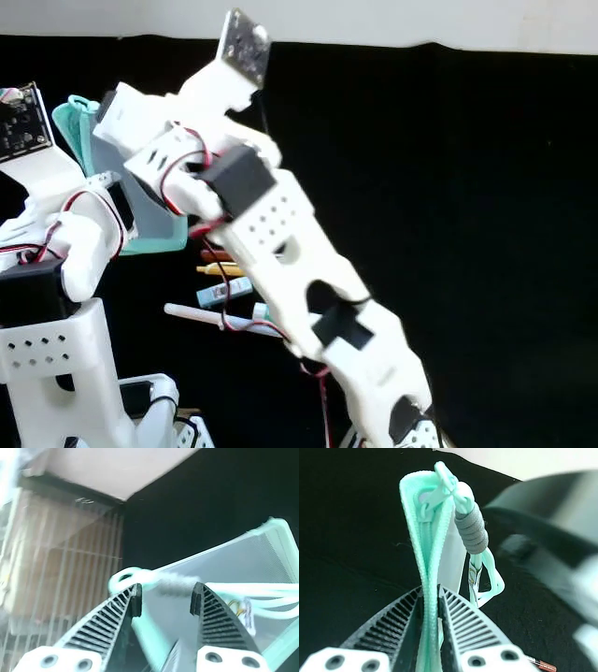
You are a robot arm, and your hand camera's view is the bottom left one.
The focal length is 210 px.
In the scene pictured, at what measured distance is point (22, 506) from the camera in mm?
507

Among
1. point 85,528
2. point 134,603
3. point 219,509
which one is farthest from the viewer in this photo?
point 85,528

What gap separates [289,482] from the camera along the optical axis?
30.1 centimetres

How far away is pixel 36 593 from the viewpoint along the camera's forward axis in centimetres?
49.7

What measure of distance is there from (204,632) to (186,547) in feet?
1.28

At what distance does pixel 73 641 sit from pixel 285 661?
295mm

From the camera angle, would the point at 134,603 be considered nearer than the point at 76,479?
Yes

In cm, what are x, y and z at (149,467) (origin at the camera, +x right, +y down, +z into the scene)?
(0.3, -24.4, 57.6)

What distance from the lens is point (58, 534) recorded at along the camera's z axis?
21.55 inches

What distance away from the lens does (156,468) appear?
0.58 m

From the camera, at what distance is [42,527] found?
0.53 metres

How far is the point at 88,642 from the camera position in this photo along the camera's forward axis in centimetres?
9.0

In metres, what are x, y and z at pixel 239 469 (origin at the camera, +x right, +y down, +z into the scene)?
(0.162, -0.158, 0.380)

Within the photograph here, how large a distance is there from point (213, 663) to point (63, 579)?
1.710 ft

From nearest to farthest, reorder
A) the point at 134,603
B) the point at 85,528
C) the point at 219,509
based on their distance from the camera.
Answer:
the point at 134,603
the point at 219,509
the point at 85,528

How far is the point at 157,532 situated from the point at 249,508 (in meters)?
0.28

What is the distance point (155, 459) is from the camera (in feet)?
1.78

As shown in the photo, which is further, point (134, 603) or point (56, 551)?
point (56, 551)

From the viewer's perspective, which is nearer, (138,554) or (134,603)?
(134,603)

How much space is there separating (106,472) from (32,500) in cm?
20.6

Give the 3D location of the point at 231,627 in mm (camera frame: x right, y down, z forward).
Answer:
(36, 30, 93)

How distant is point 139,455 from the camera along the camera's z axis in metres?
0.53

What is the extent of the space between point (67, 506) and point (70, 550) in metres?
0.12
